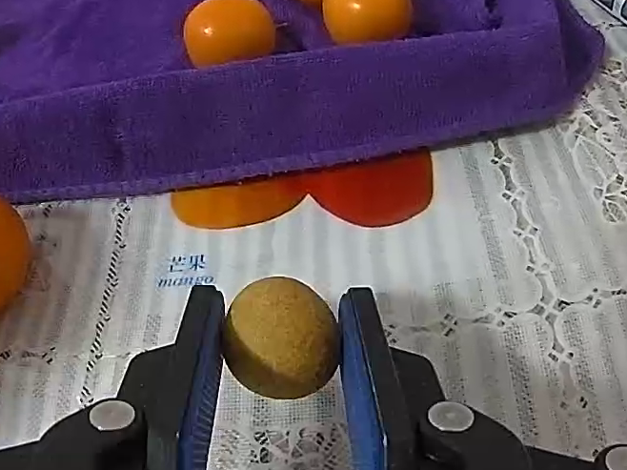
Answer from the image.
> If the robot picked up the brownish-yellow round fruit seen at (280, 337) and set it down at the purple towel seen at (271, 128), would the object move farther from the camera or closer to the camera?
Farther.
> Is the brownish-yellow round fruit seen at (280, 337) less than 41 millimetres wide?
Yes.
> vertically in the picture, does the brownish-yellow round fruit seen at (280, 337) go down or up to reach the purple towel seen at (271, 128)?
Up.
